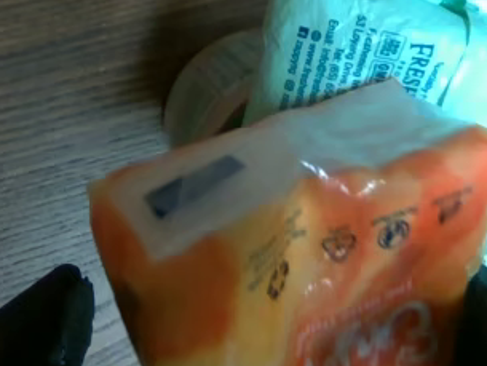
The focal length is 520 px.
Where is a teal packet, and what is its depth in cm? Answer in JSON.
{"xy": [377, 18], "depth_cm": 8.1}
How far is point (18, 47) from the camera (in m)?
0.17
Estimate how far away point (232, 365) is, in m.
0.06
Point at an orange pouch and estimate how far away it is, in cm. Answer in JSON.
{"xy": [292, 235], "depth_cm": 5.9}
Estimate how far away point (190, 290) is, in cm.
5.6
